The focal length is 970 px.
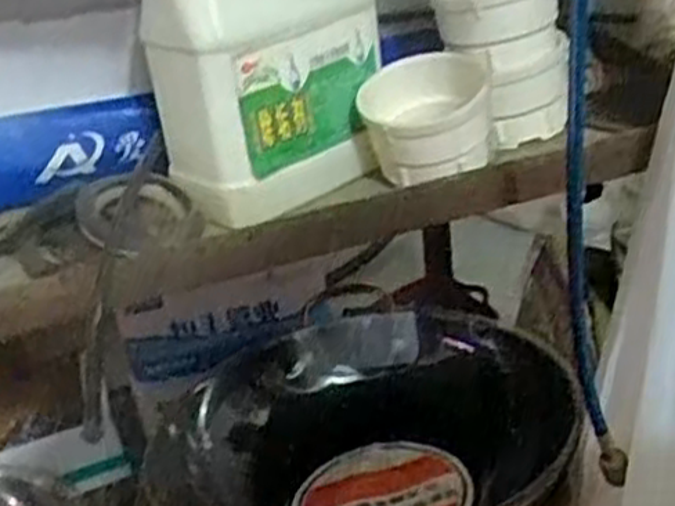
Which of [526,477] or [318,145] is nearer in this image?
[318,145]

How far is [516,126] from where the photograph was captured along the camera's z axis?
612 millimetres

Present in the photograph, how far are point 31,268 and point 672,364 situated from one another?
0.391 metres

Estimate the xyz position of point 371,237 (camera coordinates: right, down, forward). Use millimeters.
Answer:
(22, -10, 614)

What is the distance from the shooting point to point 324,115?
587mm

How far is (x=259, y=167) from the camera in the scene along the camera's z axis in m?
0.568

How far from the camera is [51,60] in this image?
661 mm

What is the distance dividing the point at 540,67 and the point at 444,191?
0.098 meters

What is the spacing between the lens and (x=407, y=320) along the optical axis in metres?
0.931

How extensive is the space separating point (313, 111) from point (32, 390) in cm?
73.4

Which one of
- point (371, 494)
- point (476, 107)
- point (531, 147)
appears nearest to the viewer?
point (476, 107)

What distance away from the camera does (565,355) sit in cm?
85.9

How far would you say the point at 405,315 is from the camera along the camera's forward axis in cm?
92.7

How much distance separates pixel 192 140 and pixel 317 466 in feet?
1.343

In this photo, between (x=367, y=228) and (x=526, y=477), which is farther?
(x=526, y=477)

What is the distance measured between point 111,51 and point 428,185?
0.767 feet

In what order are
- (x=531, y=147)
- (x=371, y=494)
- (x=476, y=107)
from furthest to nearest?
(x=371, y=494) > (x=531, y=147) > (x=476, y=107)

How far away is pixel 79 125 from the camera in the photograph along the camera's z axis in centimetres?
65.7

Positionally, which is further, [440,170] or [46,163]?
[46,163]

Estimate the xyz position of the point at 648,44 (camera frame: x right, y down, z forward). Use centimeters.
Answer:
(22.3, -14.9, 68.7)

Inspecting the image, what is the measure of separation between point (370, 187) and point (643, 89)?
21.9 centimetres

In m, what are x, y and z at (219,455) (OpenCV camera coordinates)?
(-0.095, 0.162, 0.778)

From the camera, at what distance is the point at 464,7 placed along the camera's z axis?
577mm
